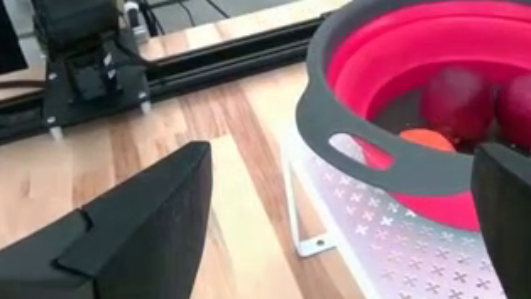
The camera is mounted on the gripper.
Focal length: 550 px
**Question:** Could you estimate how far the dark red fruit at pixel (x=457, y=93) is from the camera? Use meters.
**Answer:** About 0.347 meters.

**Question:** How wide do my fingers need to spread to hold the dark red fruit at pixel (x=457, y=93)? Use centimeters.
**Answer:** About 4.5 centimeters.

